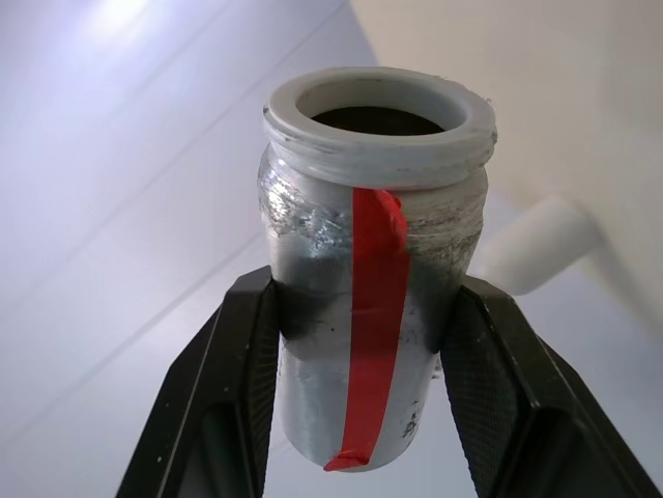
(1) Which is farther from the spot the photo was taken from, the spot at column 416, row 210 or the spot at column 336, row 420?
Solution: the spot at column 336, row 420
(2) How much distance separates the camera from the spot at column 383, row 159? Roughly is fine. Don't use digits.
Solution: sixty millimetres
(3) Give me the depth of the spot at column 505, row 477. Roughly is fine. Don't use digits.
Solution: sixty-five millimetres
